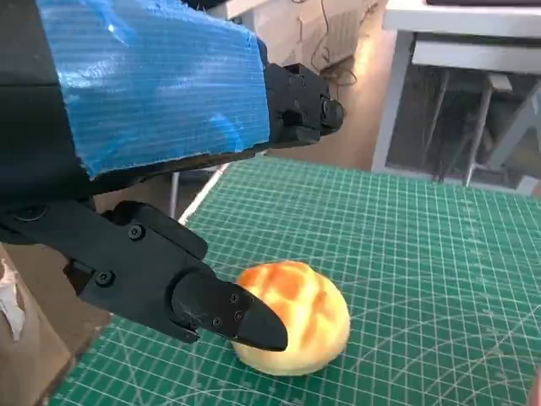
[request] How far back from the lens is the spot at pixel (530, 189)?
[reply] 136.4 cm
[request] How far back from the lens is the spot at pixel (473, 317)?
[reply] 23.3 cm
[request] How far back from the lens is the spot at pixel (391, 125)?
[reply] 137.5 cm
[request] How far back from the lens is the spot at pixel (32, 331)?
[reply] 65.0 cm
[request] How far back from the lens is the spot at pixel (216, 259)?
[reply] 27.9 cm
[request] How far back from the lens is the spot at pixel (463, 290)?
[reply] 25.1 cm
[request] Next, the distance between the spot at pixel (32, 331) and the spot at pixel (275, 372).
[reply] 68.1 cm
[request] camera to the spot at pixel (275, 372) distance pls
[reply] 18.6 cm
